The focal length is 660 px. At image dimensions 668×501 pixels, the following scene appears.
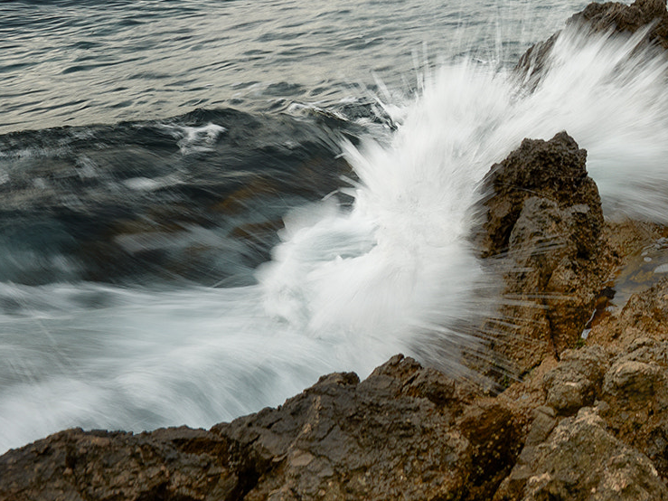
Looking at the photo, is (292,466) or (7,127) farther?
(7,127)

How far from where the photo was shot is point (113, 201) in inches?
277

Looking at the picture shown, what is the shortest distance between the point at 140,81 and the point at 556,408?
9.21 metres

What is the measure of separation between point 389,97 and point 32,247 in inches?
229

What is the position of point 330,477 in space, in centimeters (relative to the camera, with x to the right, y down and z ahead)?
(-1, 85, 244)

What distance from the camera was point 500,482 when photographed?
2626 millimetres

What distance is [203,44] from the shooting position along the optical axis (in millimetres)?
12438

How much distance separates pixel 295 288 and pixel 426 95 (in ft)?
18.1

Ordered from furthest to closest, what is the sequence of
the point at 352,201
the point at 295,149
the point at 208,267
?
the point at 295,149, the point at 352,201, the point at 208,267

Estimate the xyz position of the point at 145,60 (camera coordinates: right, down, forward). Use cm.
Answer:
(-316, -320, 1151)

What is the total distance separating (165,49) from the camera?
39.7 feet

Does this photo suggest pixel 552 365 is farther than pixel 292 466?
Yes

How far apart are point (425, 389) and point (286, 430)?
2.10ft

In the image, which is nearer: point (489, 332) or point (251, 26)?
point (489, 332)

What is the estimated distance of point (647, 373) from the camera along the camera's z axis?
9.36 ft

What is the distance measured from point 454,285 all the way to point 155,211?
3702 mm

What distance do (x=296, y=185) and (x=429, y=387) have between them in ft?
16.2

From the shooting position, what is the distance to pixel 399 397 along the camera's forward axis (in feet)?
9.15

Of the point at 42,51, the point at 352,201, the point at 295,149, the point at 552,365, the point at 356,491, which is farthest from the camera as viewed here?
the point at 42,51

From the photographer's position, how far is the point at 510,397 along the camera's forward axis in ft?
10.2

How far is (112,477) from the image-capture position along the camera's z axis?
239 centimetres

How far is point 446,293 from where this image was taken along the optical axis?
4.31 meters

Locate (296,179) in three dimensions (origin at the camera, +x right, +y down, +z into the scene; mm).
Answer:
(-430, -816, 7737)
